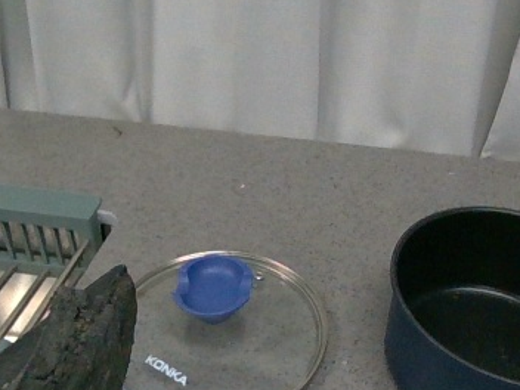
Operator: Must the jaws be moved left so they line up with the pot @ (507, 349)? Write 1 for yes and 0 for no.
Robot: 0
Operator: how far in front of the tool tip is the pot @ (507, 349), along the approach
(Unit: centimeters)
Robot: 25 centimeters
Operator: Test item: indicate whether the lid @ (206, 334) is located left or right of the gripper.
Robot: left
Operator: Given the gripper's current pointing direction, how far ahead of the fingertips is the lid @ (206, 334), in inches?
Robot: 10 inches
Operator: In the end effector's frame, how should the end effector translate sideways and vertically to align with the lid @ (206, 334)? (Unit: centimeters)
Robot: 10 centimeters to the left, 26 centimeters down
